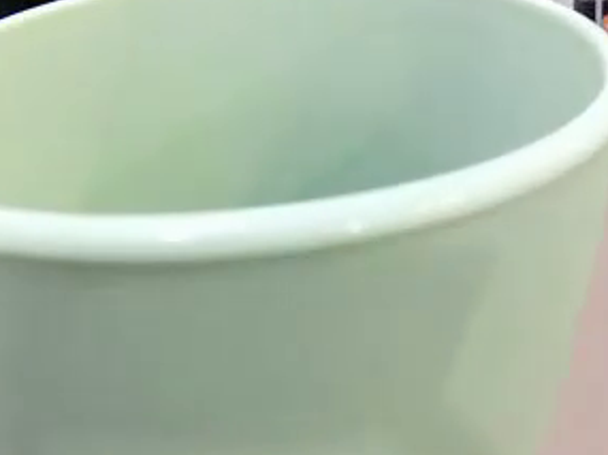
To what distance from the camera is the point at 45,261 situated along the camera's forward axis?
0.054 meters

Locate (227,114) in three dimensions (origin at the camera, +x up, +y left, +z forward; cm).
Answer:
(1.8, 1.2, 11.9)

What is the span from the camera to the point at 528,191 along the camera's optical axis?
58 millimetres

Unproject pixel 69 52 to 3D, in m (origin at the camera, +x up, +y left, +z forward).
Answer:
(0.025, 0.033, 0.105)

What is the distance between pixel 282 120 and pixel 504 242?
66 millimetres

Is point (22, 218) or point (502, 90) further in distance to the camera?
point (502, 90)

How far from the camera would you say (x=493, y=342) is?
64mm

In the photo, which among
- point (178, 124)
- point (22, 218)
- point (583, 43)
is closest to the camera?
point (22, 218)

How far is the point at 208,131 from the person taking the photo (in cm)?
11.9

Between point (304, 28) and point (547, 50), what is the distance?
0.040 metres

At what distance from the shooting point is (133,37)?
0.111 m

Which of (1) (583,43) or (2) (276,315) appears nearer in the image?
(2) (276,315)

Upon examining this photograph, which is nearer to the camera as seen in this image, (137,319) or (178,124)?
(137,319)

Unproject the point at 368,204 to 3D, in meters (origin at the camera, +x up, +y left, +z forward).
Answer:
(0.002, -0.005, 0.055)

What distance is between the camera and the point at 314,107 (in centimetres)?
11.8

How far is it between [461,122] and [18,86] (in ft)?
0.201

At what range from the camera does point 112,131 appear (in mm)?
113

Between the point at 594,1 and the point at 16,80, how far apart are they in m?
3.304

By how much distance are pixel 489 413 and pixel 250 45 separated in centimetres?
6.9

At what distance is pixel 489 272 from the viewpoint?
60mm

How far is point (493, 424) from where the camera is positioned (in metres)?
0.071

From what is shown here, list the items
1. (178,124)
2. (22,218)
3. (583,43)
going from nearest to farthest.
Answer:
1. (22,218)
2. (583,43)
3. (178,124)

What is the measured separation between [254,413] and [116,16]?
0.071 metres
